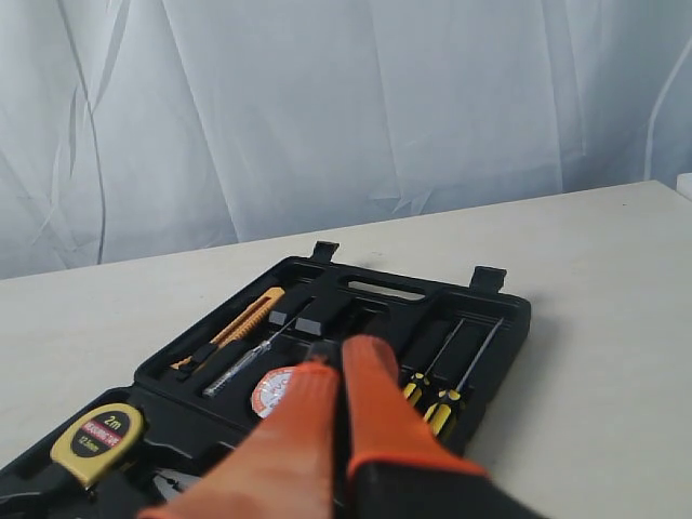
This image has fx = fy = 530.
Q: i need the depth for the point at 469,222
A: 648 millimeters
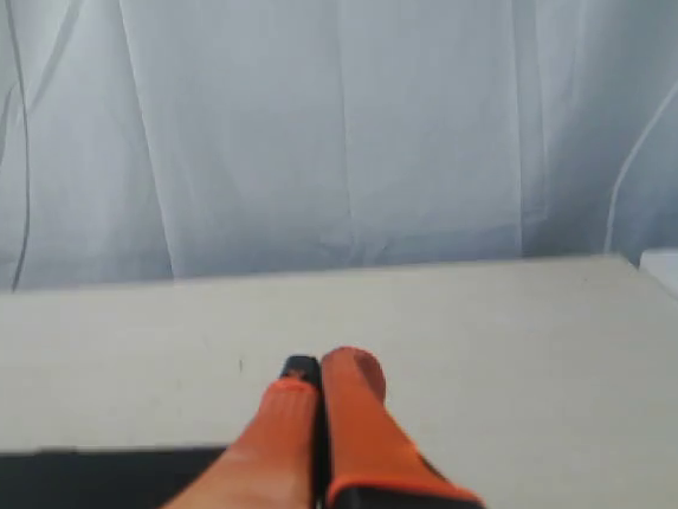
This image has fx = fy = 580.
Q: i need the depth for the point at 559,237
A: 753 millimeters
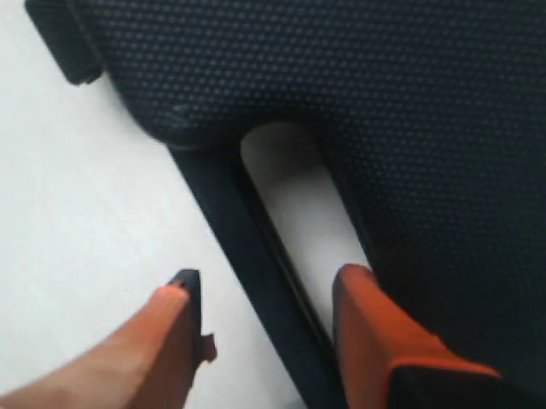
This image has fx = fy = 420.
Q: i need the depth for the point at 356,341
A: 95 millimeters
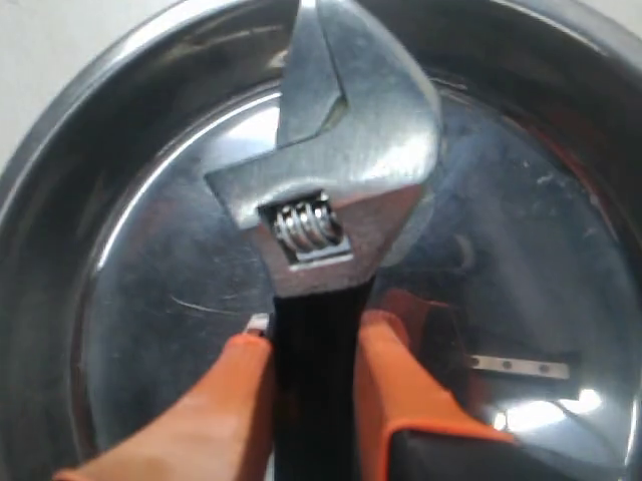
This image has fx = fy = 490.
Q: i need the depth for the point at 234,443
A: 66 millimeters
